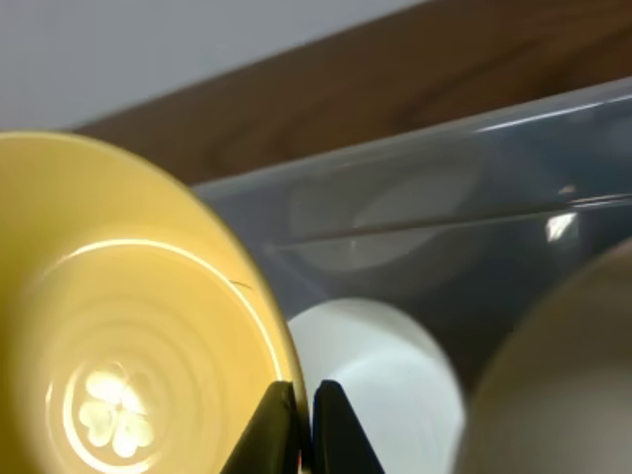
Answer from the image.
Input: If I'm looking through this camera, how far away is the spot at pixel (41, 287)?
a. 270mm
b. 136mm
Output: b
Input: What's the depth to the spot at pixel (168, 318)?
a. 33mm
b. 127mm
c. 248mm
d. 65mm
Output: b
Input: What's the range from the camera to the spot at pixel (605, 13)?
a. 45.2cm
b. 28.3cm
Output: b
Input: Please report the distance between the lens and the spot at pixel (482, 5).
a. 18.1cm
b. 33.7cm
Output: b
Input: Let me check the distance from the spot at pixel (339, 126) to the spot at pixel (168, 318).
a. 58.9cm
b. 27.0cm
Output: b
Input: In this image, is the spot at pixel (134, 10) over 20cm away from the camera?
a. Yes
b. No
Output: a
